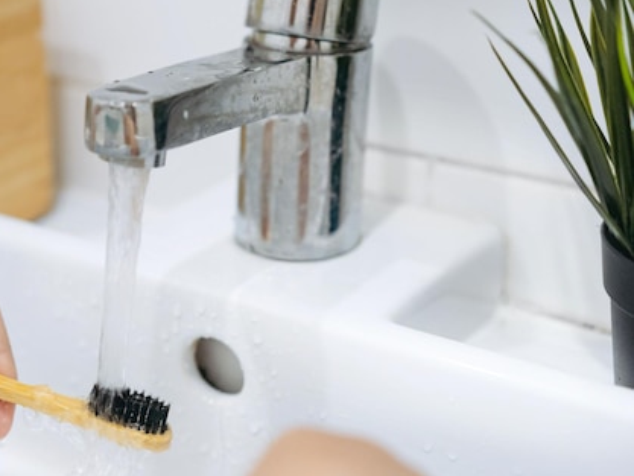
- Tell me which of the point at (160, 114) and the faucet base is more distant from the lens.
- The faucet base.
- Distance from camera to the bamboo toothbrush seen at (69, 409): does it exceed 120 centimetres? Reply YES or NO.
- NO.
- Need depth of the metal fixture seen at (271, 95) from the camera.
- 72.6 centimetres.
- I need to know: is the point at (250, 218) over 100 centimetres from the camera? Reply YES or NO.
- NO.
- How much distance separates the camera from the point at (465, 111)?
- 79.4 centimetres.
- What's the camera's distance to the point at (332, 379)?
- 72.2 centimetres.
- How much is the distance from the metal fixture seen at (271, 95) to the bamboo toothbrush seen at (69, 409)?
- 14.3 centimetres.
